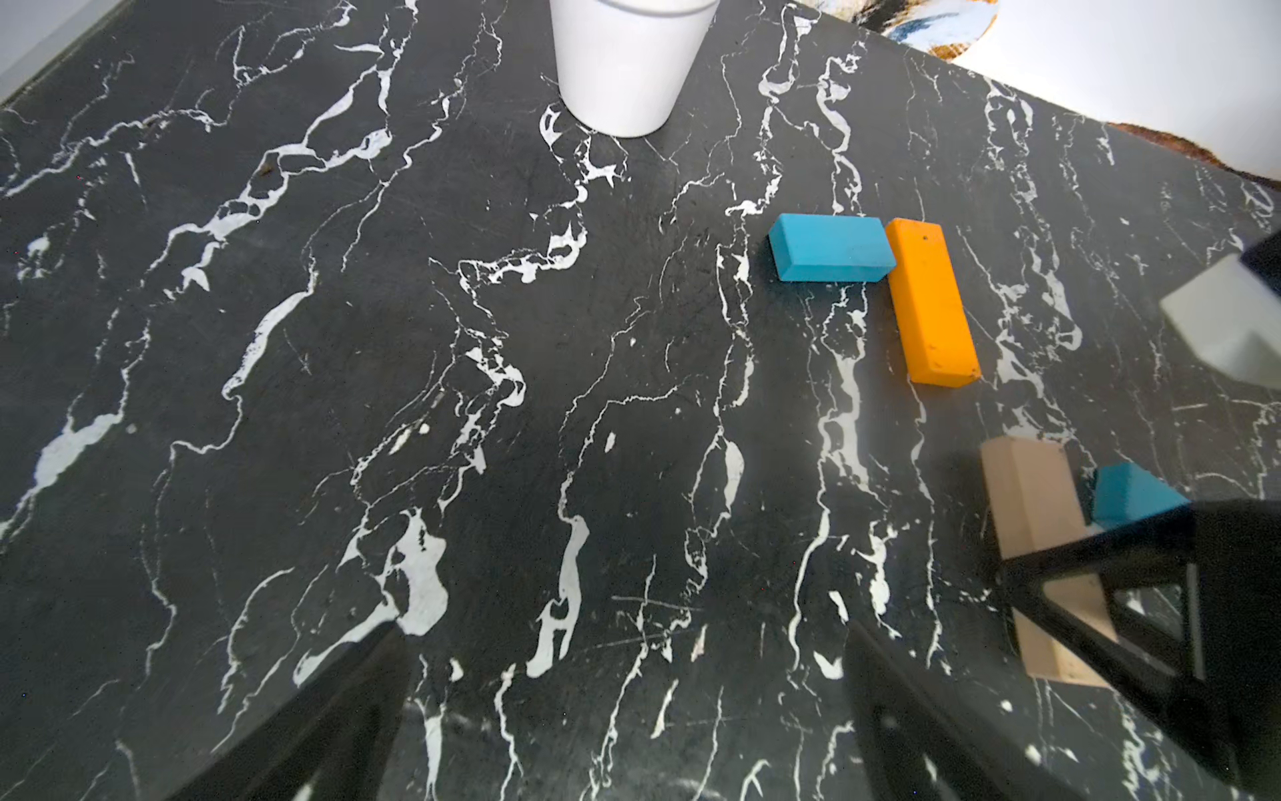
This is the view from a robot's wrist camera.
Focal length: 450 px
From one end to the other, the teal block at (829,248) is roughly 6.3 cm.
The span of the orange block at (941,354) from edge to edge is 3.3 cm.
The Euclidean distance from the tan block at (1038,518) to the teal block at (829,248) measures 14.1 cm.
Judging from the image, the orange block at (941,354) is about 8.9 cm long.
